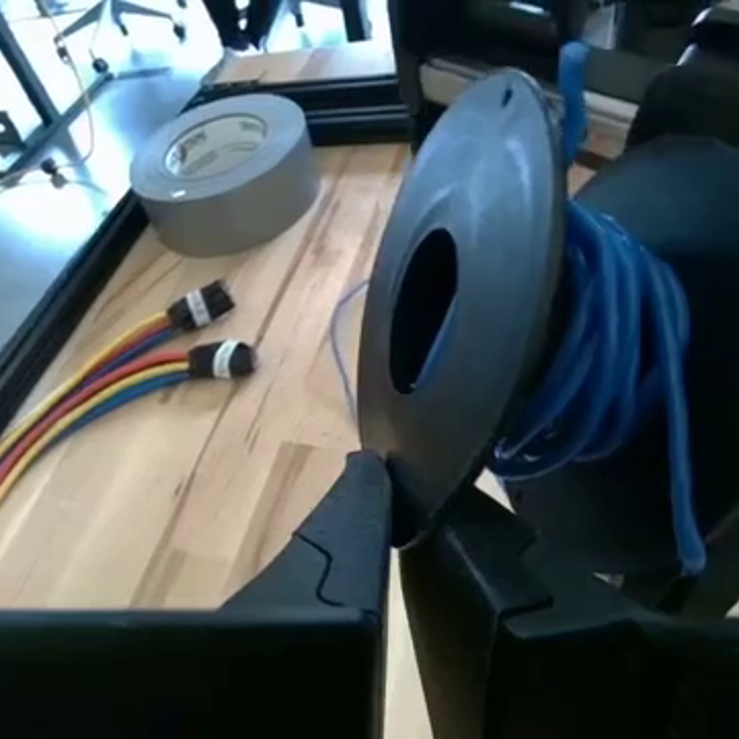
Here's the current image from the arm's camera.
Looking at the tape roll at 222,171, how wide is it, in mm? -> About 126 millimeters
Find the depth of the tape roll at 222,171. Give it in mm. -> About 466 millimeters
Depth of the small black spool at 688,191 from the viewer, in mm? -> About 102 millimeters
